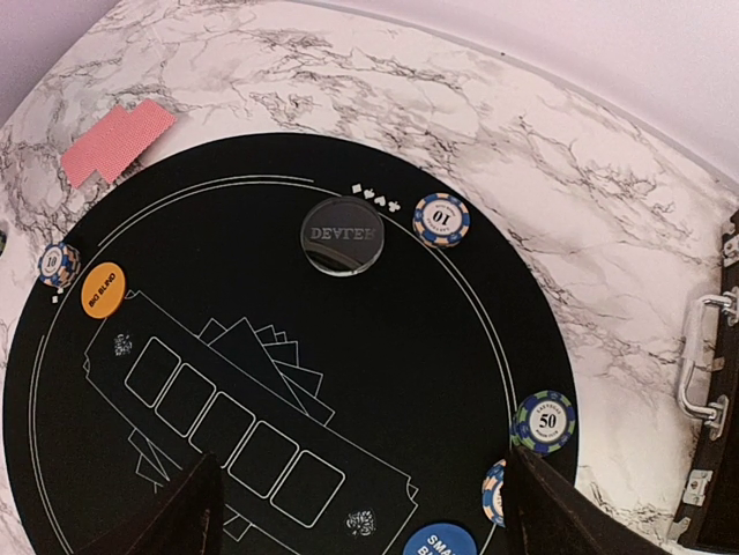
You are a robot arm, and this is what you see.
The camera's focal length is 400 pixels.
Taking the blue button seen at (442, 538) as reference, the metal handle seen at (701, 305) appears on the right side in the photo.
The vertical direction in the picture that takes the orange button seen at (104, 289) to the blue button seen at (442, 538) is down.
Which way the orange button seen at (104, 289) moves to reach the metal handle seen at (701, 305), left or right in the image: right.
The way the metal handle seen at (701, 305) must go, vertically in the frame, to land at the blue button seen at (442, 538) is down.
